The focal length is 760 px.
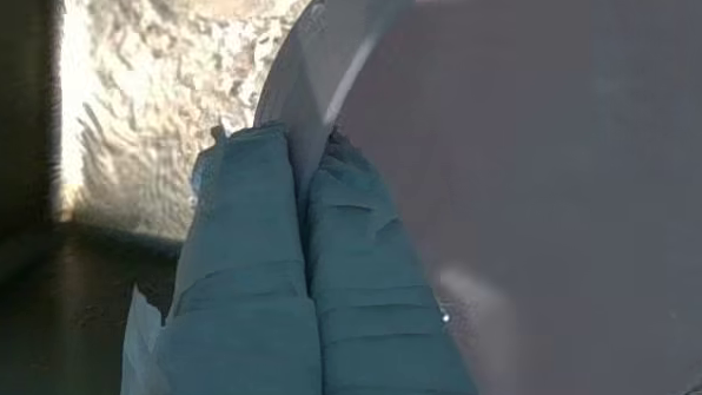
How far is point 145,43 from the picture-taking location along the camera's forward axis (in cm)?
45.9

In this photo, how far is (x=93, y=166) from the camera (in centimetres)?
48.5

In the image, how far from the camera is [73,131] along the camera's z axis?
47.9 centimetres

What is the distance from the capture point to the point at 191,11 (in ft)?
1.488

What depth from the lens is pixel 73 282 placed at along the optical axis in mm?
449

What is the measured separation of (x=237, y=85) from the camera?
1.526 feet

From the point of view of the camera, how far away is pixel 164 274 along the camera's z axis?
0.481 m

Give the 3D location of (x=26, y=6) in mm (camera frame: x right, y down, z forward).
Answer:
(-200, -118, 442)

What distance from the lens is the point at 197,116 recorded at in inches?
18.55

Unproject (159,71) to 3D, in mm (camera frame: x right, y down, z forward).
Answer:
(-121, -79, 464)

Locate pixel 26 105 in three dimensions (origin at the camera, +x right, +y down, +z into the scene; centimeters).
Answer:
(-20.9, -5.9, 46.1)

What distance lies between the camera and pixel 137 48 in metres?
0.461
